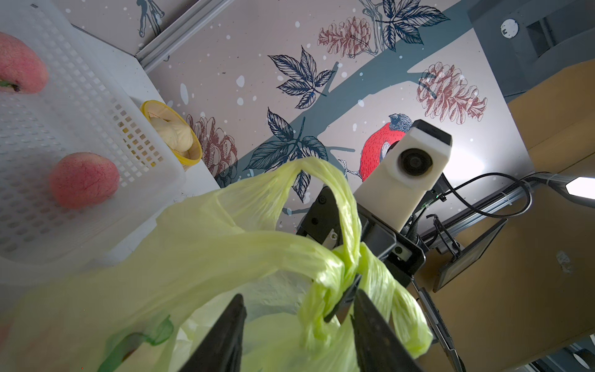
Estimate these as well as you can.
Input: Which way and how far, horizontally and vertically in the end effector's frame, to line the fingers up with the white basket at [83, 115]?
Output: 32.8 centimeters left, 2.8 centimeters up
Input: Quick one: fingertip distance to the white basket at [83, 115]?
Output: 42.6 centimeters
